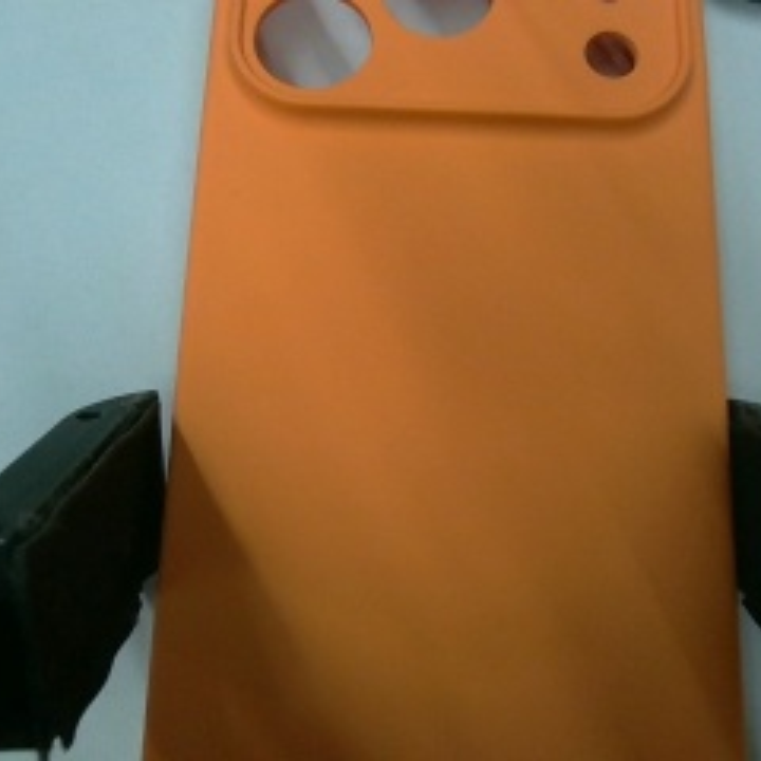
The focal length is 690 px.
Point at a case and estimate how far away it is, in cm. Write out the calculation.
Pixel: (442, 318)
Endpoints: (179, 380), (724, 380)
Size in pixels = 724 - 179 = 545 px
True size ≈ 6.4 cm
Depth = focal length * true size / size in pixels = 690 * 6.4 / 545 = 8.1 cm
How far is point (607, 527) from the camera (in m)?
0.075
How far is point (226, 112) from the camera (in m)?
0.084
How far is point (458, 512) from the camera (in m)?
0.074
